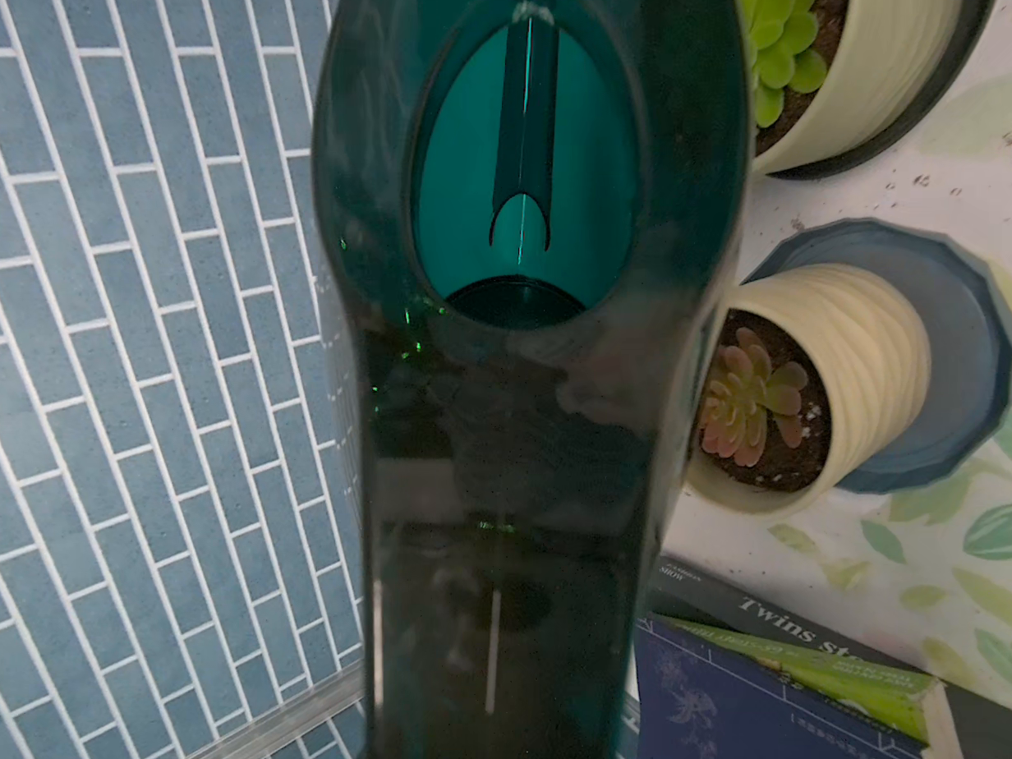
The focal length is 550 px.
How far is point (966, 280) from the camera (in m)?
0.24
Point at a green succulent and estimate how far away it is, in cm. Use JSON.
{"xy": [776, 0], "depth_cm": 20.7}
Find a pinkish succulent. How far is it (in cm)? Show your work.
Position in the image: (748, 393)
Edges: (743, 465), (765, 347)
Apparent size = √((765 − 743)² + (465 − 347)²) = 120 px
Actual size ≈ 5.8 cm
Depth = focal length × actual size / apparent size = 550 × 5.8 / 120 = 26.6 cm
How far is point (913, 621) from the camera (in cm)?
31.7
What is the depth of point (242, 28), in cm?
54.8
